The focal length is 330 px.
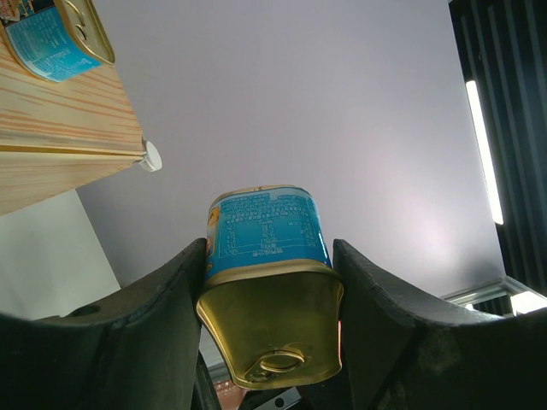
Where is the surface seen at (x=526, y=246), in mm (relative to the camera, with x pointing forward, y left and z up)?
(2387, -1821, -296)

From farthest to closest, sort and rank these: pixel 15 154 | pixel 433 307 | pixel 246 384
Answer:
pixel 15 154 → pixel 246 384 → pixel 433 307

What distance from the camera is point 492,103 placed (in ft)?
7.551

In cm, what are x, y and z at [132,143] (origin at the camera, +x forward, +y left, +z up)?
(36.0, 15.7, 6.8)

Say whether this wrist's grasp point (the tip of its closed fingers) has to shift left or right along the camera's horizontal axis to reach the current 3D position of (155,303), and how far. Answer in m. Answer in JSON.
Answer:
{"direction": "left", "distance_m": 0.026}

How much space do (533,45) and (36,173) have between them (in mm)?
2518

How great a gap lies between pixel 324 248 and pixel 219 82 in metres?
0.723

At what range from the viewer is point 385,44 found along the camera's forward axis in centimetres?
76.1

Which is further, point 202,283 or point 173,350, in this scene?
point 202,283

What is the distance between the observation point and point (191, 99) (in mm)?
771

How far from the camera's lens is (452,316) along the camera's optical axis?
0.212 ft

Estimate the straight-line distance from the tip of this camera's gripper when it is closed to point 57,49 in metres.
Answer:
0.215

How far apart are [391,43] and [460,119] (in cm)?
24.7

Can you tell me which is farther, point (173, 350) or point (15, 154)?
point (15, 154)

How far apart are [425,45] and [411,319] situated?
34.01 inches

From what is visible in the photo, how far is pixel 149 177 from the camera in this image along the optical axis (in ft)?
2.628

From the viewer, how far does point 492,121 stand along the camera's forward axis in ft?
7.767

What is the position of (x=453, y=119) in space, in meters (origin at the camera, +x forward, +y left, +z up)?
(0.794, -0.427, 0.208)

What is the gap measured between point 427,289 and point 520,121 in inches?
75.33

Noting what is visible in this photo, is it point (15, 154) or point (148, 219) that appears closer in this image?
point (15, 154)

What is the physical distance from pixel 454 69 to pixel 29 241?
0.954 meters

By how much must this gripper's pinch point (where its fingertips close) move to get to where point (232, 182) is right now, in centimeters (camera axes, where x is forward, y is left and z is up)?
(66.0, 10.5, 7.5)

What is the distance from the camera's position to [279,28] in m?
0.749

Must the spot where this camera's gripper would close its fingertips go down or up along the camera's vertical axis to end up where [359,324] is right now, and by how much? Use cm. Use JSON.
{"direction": "down", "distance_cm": 1.7}

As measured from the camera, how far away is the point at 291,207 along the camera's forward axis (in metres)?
0.136

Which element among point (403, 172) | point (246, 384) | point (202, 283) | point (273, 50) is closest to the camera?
point (202, 283)

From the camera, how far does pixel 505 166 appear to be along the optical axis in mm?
2372
